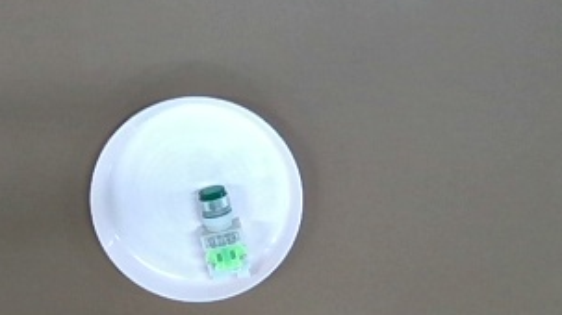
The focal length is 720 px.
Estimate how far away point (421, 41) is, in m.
0.616
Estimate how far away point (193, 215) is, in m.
0.639
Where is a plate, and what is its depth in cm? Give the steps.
Position in the image: (191, 143)
Edge pixels: (91, 199), (301, 199)
Size in the image = 301 - 91 = 210 px
True size: about 18.3 cm
Distance from the camera = focal length * true size / size in the image = 720 * 18.3 / 210 = 62.7 cm
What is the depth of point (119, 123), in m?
0.635
